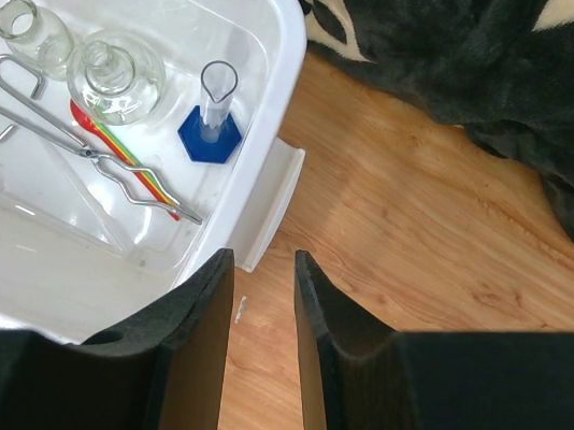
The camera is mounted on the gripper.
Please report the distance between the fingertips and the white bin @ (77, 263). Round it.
26 cm
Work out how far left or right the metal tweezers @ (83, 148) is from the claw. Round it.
Left: 17 cm
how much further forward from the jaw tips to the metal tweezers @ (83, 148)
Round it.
20 cm
